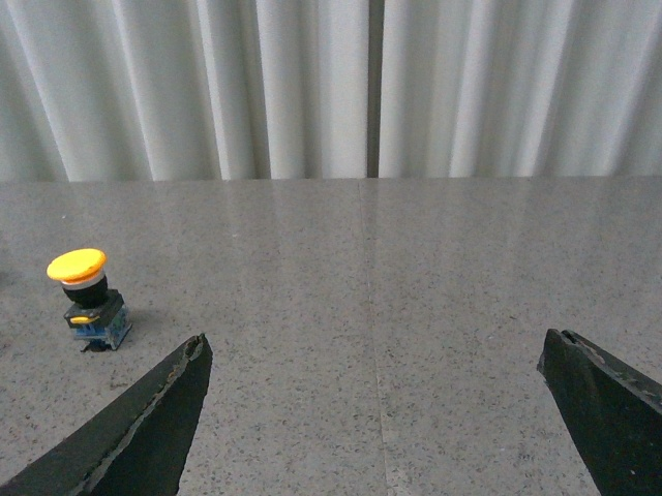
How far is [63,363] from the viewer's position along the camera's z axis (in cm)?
31.4

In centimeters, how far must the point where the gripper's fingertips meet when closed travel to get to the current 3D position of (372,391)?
20.2

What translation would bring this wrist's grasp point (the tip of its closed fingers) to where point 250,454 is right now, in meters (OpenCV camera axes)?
(-0.057, 0.100, 0.147)

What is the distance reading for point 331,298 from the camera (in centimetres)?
38.2

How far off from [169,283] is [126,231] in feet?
0.48

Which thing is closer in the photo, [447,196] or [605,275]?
[605,275]

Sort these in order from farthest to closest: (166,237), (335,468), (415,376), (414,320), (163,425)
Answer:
1. (166,237)
2. (414,320)
3. (415,376)
4. (335,468)
5. (163,425)

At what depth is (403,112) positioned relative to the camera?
0.62m

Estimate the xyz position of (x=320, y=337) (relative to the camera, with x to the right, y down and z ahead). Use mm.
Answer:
(-9, 69, 336)

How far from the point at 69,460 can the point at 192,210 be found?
1.719 ft

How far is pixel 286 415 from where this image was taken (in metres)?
0.27

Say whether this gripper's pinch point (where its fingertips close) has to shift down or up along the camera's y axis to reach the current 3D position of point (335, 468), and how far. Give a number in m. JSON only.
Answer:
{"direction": "down", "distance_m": 0.104}

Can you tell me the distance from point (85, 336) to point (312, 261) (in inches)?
8.53

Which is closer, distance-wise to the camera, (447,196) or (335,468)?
(335,468)

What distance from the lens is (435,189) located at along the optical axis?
24.11 inches

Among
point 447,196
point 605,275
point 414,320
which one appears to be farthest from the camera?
point 447,196

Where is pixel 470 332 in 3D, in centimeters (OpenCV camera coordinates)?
(11.4, 6.5, 33.8)

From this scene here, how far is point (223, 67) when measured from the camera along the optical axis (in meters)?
0.60

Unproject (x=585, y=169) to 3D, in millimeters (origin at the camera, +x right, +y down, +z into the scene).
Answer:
(418, -137, 672)

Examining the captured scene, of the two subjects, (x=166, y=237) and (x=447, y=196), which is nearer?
(x=166, y=237)

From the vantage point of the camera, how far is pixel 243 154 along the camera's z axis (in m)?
0.67

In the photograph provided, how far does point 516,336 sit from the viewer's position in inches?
13.10

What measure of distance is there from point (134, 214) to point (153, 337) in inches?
10.60

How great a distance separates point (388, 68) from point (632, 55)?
345 millimetres

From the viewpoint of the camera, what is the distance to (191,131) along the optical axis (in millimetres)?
666

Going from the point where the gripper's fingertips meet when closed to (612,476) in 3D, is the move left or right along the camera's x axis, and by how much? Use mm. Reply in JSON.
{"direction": "right", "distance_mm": 47}

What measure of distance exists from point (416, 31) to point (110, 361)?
0.55 metres
